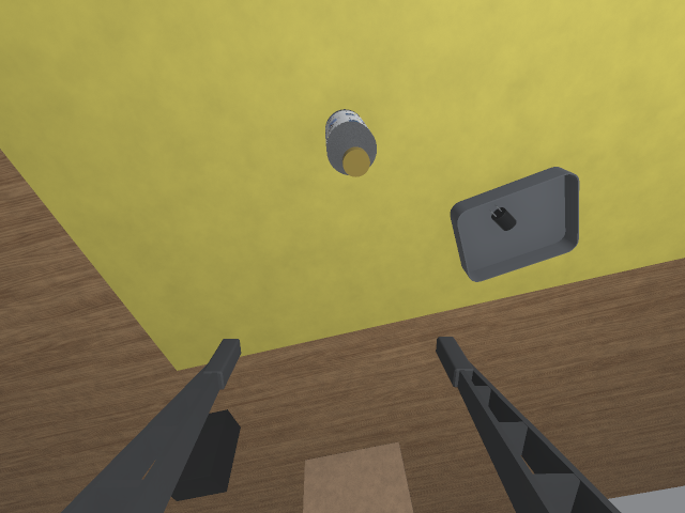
measured depth of the tray @ [533, 231] = 63.5 cm
depth of the charger @ [503, 218] = 58.5 cm
line length the surface at [539, 28] to the charger @ [503, 218] = 28.8 cm
